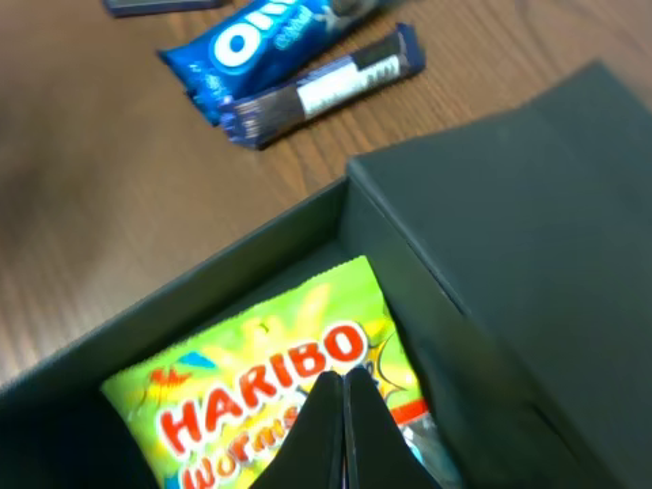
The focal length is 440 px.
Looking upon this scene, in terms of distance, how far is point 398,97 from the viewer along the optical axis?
0.987 ft

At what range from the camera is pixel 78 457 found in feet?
0.690

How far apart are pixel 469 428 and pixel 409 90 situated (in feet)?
0.711

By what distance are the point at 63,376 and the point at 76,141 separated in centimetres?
16.2

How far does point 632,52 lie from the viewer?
0.324 metres

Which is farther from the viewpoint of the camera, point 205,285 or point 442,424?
point 442,424

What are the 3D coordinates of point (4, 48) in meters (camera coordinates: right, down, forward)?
(-0.217, -0.133, 0.300)

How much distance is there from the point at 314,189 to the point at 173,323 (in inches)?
4.61

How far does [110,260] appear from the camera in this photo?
254 mm

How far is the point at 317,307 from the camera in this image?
0.741 feet

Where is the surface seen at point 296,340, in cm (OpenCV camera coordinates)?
(-1.4, 4.8, 22.1)

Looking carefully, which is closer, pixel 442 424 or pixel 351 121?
pixel 442 424

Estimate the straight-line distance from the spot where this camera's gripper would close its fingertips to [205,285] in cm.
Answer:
11.4

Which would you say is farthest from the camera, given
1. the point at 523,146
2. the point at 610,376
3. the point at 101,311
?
the point at 523,146

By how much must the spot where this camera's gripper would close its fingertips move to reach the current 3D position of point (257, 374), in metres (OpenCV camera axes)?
(-0.035, 0.029, 0.121)

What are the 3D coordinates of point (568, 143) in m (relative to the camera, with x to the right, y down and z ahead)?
(0.164, -0.069, 0.292)

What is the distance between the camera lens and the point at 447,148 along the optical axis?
229mm

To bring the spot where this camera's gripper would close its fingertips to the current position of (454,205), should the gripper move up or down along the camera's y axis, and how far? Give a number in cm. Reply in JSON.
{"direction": "up", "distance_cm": 5.3}

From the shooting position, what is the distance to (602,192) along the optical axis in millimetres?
279

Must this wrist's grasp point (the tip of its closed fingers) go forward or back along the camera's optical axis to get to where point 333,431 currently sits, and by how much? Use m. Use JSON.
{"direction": "back", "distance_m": 0.025}

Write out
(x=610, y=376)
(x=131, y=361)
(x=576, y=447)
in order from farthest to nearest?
(x=131, y=361), (x=610, y=376), (x=576, y=447)

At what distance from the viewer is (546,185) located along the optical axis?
0.257 m

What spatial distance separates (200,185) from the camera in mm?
272

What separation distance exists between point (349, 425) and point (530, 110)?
0.965 ft

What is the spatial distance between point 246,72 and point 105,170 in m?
0.105

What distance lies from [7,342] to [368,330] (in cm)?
19.2

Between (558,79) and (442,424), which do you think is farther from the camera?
(558,79)
